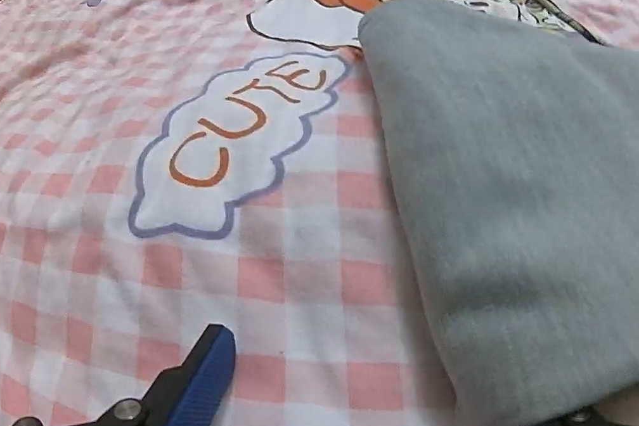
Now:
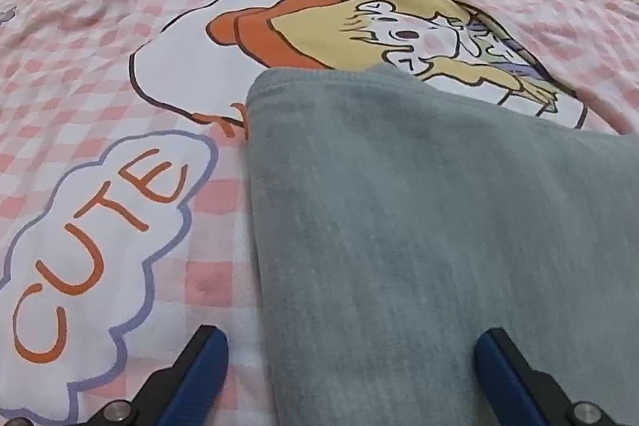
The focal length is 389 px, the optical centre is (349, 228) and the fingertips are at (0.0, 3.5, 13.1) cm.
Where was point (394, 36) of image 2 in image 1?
[469, 5]
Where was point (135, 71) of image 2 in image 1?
[253, 24]
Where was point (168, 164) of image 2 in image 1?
[308, 70]
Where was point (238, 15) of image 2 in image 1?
out of view
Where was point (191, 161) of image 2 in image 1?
[328, 68]
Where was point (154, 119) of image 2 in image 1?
[286, 47]
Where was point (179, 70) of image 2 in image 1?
[296, 21]
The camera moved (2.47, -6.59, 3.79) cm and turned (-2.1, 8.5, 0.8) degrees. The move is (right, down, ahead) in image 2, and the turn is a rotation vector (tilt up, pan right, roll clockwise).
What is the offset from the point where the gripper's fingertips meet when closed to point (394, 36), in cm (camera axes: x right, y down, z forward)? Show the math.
Match in image 1: (469, 5)
Lens distortion: too large to triangulate
Estimated depth ≈ 23.6 cm
Right of the camera ≈ 3.0 cm
Down from the camera ≈ -12.8 cm
From the fingertips = (right, down, depth) - fingertips = (3.0, -12.8, 23.6) - (0.0, 3.5, 13.1) = (3.0, -16.3, 10.5) cm
Between the fingers? no
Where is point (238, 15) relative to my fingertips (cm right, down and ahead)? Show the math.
Match in image 1: out of view, so can't triangulate
Estimated depth ≈ 25.3 cm
Right of the camera ≈ -8.4 cm
Down from the camera ≈ -16.0 cm
From the fingertips = (right, down, depth) - fingertips = (-8.4, -16.0, 25.3) - (0.0, 3.5, 13.1) = (-8.4, -19.5, 12.2) cm
Between the fingers? no
